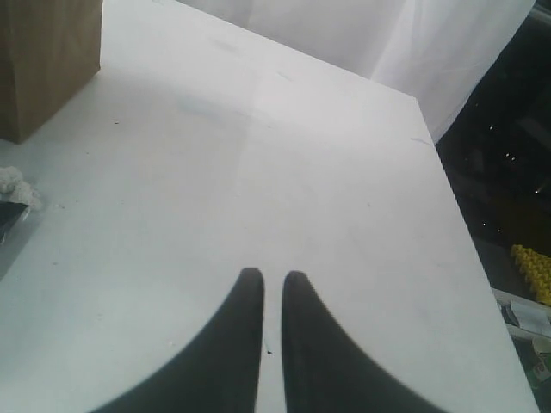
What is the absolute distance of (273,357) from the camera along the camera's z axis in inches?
10.74

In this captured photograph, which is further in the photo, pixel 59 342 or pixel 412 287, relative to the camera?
pixel 412 287

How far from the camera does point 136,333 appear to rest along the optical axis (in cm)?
25.4

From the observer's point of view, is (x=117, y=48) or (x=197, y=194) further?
(x=117, y=48)

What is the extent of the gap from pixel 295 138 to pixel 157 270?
0.848 feet

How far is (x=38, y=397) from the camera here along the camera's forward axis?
8.31 inches

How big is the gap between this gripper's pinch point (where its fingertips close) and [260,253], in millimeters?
220

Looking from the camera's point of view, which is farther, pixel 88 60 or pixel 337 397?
pixel 88 60

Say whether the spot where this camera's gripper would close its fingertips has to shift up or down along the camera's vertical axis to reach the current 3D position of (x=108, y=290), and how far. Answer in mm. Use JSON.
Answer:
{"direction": "down", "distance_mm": 32}

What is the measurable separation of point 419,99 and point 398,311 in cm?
57.2

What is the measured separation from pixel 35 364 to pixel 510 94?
98.52 inches

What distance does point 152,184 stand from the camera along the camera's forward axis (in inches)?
13.95

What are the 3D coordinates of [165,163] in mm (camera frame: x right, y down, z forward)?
(-97, -22, 380)

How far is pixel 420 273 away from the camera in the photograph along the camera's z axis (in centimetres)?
39.5

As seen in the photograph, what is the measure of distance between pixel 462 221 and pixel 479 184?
79.49 inches

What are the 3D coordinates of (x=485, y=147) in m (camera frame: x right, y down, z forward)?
(1.210, -0.238, 2.459)

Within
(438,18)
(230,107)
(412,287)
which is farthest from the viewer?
(438,18)

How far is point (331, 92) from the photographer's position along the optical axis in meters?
0.64

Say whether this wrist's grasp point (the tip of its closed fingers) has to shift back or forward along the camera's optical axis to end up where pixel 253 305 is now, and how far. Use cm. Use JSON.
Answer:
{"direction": "back", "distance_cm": 2.6}

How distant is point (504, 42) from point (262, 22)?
420 mm

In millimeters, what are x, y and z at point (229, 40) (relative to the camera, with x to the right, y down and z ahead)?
(-69, -227, 652)

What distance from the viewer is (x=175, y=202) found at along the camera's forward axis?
13.72 inches

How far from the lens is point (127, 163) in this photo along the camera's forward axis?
363 millimetres

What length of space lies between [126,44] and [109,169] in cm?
24.4

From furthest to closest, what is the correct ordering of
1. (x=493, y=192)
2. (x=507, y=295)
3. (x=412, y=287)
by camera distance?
(x=493, y=192), (x=507, y=295), (x=412, y=287)

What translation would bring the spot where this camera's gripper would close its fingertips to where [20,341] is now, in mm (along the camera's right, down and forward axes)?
(-135, 49, 107)

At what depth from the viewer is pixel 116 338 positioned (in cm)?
24.7
